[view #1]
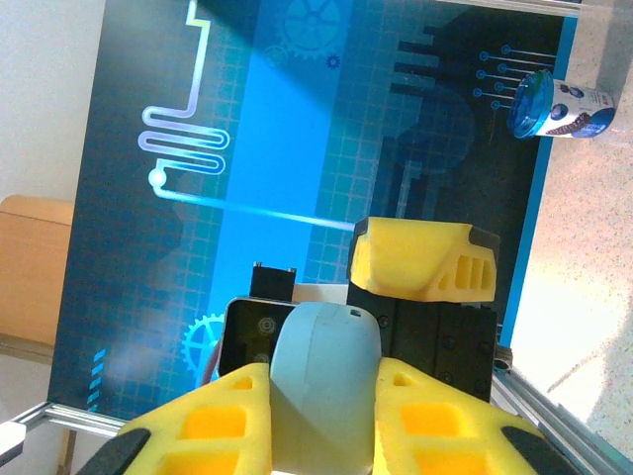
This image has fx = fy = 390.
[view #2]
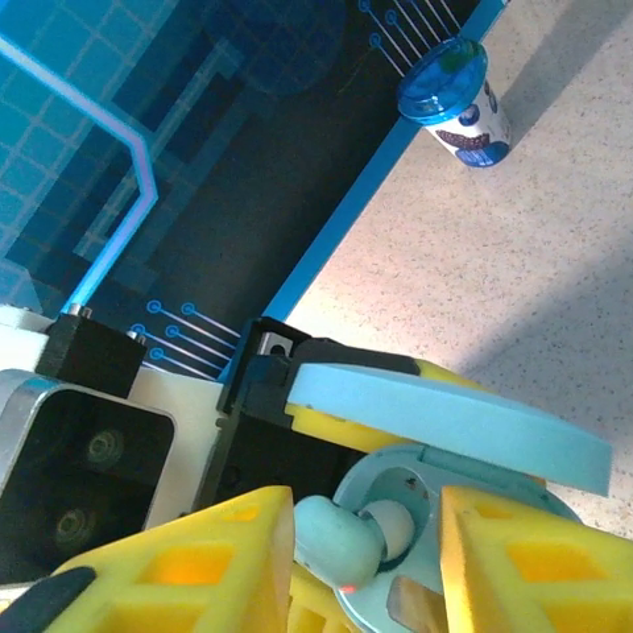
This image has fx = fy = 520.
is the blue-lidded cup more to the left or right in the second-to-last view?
right
